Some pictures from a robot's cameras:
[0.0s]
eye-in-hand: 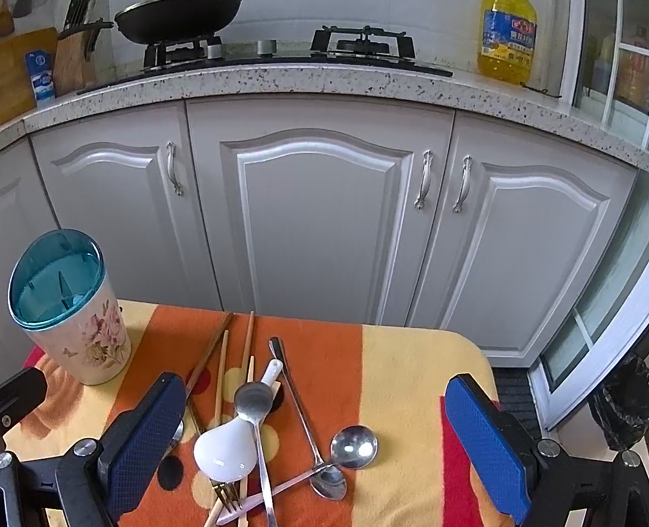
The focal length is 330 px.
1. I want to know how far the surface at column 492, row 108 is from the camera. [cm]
42.7
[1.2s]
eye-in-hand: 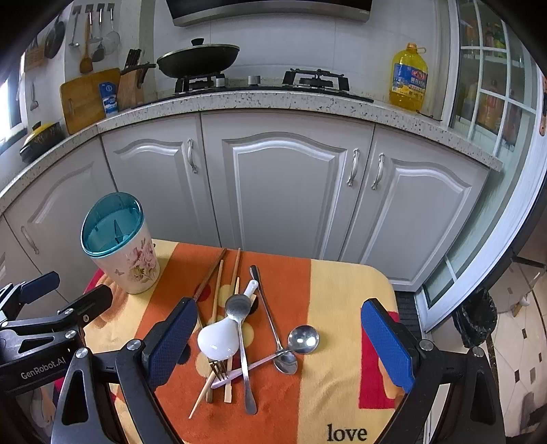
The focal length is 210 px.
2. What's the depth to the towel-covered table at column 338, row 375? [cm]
22.9
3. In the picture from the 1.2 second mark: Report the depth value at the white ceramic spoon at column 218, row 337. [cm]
24.1
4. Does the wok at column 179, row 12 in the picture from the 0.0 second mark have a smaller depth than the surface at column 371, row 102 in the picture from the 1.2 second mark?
No.
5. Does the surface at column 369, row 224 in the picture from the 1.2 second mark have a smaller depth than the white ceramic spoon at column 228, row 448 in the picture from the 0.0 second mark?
No.
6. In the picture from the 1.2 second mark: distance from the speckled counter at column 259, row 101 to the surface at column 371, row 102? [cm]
28.1
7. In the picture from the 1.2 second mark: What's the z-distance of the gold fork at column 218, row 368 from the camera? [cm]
22.5
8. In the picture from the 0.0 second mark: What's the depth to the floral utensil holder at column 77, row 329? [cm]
24.2
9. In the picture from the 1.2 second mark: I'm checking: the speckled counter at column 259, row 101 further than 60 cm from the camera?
No.
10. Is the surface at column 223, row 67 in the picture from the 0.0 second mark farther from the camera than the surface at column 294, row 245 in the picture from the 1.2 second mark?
No.
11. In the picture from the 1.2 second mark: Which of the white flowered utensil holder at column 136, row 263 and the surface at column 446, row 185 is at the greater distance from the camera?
surface at column 446, row 185
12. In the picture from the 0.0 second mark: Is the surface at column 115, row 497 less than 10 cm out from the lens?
Yes.
